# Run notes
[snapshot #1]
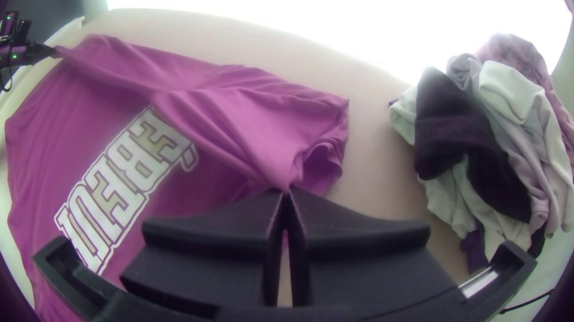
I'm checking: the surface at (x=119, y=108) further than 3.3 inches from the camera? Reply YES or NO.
YES
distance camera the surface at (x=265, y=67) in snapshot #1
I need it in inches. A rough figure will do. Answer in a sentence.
The distance between the lens and the surface at (x=265, y=67) in snapshot #1 is 11 inches.
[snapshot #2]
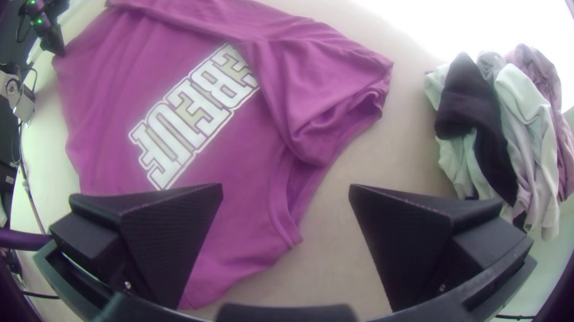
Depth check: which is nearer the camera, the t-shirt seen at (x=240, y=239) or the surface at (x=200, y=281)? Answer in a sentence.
Between the t-shirt seen at (x=240, y=239) and the surface at (x=200, y=281), the one that comes first in depth is the surface at (x=200, y=281).
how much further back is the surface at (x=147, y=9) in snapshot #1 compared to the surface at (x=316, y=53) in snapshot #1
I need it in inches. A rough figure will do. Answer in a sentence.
Measured from the camera, the surface at (x=147, y=9) in snapshot #1 sits behind the surface at (x=316, y=53) in snapshot #1 by 3 inches.
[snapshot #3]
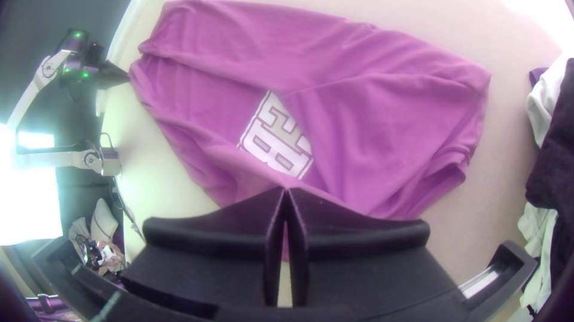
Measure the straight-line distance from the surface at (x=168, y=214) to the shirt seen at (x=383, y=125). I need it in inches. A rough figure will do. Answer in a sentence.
A straight line from the surface at (x=168, y=214) to the shirt seen at (x=383, y=125) would be 15 inches long.
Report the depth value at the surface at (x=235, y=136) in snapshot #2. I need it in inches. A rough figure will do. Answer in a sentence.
The distance between the lens and the surface at (x=235, y=136) in snapshot #2 is 9 inches.
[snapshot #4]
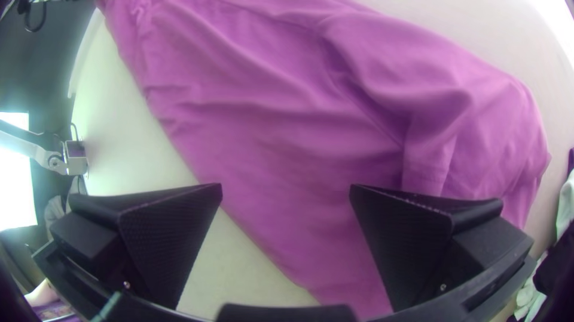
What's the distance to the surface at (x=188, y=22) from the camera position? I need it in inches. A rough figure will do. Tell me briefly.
The depth of the surface at (x=188, y=22) is 7 inches.
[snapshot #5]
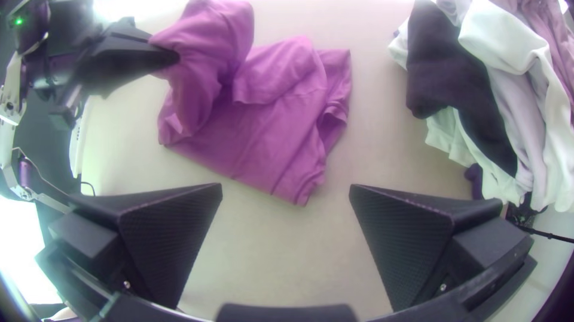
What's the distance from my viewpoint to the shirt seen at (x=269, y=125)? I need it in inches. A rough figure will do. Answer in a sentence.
The shirt seen at (x=269, y=125) lies at roughly 11 inches from the camera.
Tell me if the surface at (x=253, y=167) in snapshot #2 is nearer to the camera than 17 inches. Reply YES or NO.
YES
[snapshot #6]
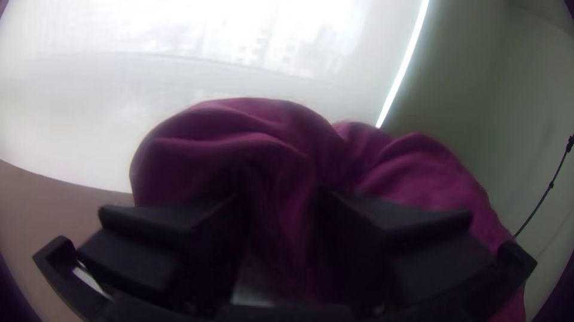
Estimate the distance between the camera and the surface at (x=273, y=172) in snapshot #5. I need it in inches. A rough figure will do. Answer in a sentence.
The surface at (x=273, y=172) in snapshot #5 lies at roughly 10 inches from the camera.
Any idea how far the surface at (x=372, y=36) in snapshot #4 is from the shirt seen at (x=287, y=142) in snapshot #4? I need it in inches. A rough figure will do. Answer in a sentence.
Measured point to point, the surface at (x=372, y=36) in snapshot #4 and the shirt seen at (x=287, y=142) in snapshot #4 are 4 inches apart.
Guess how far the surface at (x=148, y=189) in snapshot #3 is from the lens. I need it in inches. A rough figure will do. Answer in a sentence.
The surface at (x=148, y=189) in snapshot #3 appears at a camera distance of 14 inches.
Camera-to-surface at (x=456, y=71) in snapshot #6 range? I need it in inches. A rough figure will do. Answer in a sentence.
Looking through the camera, the surface at (x=456, y=71) in snapshot #6 is about 14 inches away.
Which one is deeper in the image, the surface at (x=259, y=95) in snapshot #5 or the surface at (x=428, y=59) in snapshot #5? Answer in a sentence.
Of the surface at (x=428, y=59) in snapshot #5 and the surface at (x=259, y=95) in snapshot #5, the camera is farther from the surface at (x=259, y=95) in snapshot #5.
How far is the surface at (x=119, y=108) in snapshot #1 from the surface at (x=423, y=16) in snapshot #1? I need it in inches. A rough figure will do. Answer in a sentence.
Measured in 3D, the distance from the surface at (x=119, y=108) in snapshot #1 to the surface at (x=423, y=16) in snapshot #1 is 25 inches.
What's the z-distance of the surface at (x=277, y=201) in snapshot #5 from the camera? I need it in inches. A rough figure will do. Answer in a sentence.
The estimated depth of the surface at (x=277, y=201) in snapshot #5 from the camera is 11 inches.
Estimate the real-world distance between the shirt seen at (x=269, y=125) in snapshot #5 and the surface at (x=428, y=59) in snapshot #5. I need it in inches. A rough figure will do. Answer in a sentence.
The direct distance between the shirt seen at (x=269, y=125) in snapshot #5 and the surface at (x=428, y=59) in snapshot #5 works out to 9 inches.
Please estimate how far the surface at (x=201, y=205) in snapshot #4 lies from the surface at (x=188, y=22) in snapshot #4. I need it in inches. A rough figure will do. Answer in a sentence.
Going straight from the surface at (x=201, y=205) in snapshot #4 to the surface at (x=188, y=22) in snapshot #4 covers 8 inches.
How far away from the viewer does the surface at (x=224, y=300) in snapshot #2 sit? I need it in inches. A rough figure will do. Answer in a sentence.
The camera sees the surface at (x=224, y=300) in snapshot #2 at a depth of 6 inches.
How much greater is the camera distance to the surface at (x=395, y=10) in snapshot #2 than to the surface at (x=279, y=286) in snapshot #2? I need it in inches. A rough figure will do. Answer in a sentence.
The surface at (x=395, y=10) in snapshot #2 is more remote from the camera than the surface at (x=279, y=286) in snapshot #2 by 8 inches.
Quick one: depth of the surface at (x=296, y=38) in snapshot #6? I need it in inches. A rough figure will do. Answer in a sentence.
The estimated depth of the surface at (x=296, y=38) in snapshot #6 from the camera is 15 inches.
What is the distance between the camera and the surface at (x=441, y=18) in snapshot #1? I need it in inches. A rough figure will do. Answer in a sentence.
Along the camera's viewing axis, the surface at (x=441, y=18) in snapshot #1 is 13 inches out.
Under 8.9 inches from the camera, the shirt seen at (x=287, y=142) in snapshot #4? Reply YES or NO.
YES
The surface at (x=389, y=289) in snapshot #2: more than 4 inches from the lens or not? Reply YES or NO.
NO
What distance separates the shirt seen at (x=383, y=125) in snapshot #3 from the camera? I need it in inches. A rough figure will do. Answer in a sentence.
The z-distance from the camera to the shirt seen at (x=383, y=125) in snapshot #3 is 6 inches.
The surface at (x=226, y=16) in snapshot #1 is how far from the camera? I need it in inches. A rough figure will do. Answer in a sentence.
The surface at (x=226, y=16) in snapshot #1 has a depth from the camera of 16 inches.
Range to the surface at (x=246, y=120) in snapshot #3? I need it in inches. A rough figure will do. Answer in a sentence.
The depth of the surface at (x=246, y=120) in snapshot #3 is 10 inches.
